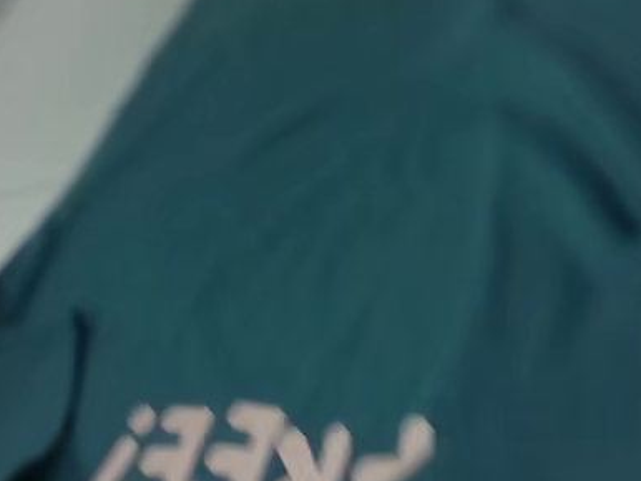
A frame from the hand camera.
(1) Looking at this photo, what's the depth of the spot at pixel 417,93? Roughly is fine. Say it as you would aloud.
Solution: Fifty-one centimetres.
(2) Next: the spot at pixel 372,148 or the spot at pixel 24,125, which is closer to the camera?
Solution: The spot at pixel 372,148.
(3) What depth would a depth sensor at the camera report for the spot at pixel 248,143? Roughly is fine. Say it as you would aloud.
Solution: Fifty-seven centimetres.
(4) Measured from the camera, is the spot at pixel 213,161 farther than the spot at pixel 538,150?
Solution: Yes.
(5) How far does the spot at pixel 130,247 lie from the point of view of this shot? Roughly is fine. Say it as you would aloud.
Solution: Fifty-seven centimetres.
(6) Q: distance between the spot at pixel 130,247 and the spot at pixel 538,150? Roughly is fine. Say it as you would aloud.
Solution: Twenty-five centimetres.
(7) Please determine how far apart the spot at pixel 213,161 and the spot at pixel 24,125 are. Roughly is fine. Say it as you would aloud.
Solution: Twenty-eight centimetres.
